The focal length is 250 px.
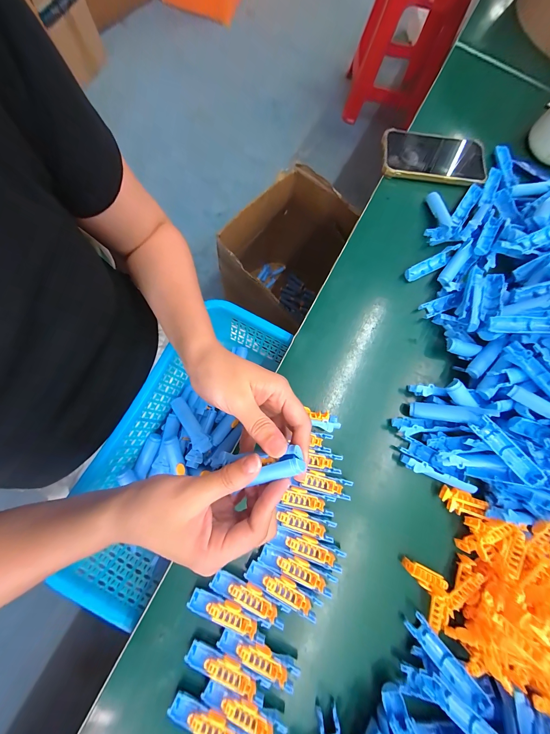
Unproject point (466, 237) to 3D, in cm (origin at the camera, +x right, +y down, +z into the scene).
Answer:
(25.7, -17.4, 33.7)

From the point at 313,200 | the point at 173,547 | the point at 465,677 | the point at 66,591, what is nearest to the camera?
the point at 173,547

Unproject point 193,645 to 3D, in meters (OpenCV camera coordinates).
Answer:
(-0.075, 0.257, 0.232)

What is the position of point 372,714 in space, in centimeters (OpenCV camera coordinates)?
(9.0, 32.3, 23.4)

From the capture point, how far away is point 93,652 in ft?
3.18

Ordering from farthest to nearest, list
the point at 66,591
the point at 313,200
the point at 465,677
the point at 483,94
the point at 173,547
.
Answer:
the point at 313,200 > the point at 483,94 > the point at 66,591 > the point at 465,677 > the point at 173,547

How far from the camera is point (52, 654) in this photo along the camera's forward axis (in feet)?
3.23

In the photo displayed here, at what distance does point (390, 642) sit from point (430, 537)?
107mm

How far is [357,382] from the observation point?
30.2 centimetres

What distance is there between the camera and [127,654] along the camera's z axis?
23.3 centimetres

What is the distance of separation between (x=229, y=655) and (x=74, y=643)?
137.9 cm

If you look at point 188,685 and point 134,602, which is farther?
point 134,602

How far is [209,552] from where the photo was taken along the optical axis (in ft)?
0.56

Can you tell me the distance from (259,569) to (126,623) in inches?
5.97

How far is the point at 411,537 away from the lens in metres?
0.27

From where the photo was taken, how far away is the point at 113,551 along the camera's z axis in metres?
0.32

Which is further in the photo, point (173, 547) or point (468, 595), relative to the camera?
point (468, 595)

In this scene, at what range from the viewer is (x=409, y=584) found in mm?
260

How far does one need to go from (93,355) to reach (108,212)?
0.15m

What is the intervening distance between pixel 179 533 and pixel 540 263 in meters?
0.49

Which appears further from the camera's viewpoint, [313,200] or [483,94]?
[313,200]

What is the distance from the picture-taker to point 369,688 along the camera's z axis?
241mm

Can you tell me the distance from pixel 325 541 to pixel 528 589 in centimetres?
18.8
